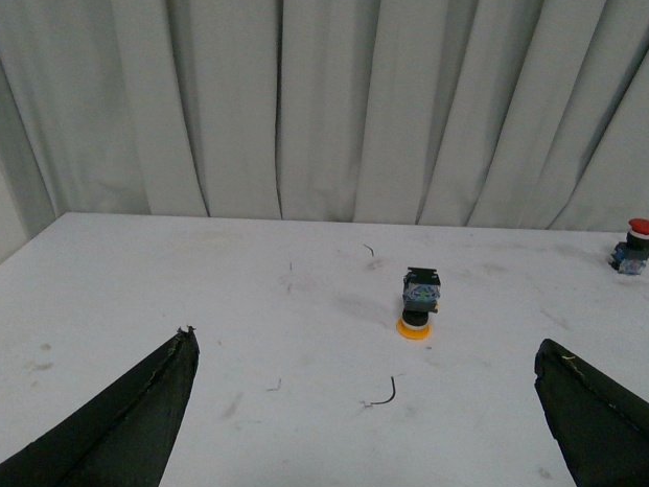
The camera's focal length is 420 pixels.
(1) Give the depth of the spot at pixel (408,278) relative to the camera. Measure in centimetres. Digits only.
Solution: 43.9
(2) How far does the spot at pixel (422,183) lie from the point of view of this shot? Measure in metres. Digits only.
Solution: 0.644
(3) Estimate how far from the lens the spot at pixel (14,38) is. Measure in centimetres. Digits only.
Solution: 53.3
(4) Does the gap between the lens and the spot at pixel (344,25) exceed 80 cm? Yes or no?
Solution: No.
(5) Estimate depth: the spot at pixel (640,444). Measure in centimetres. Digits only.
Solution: 7.1
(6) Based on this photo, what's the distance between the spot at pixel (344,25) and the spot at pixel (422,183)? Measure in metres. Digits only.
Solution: 0.254
